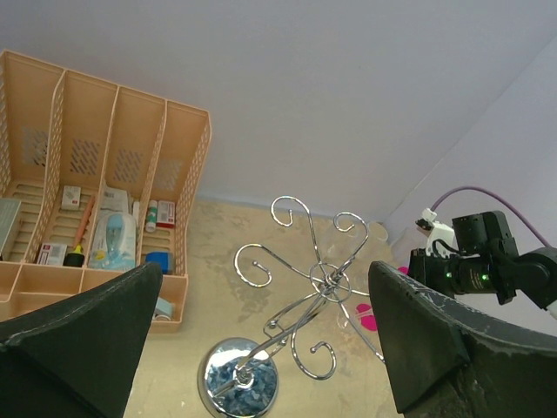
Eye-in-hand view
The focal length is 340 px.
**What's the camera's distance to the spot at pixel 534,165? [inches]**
32.1in

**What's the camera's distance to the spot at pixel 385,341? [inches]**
4.9in

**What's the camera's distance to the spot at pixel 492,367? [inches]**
2.5in

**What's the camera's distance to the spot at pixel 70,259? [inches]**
23.5in

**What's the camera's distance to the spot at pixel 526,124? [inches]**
33.2in

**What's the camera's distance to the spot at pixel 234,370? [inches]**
23.2in

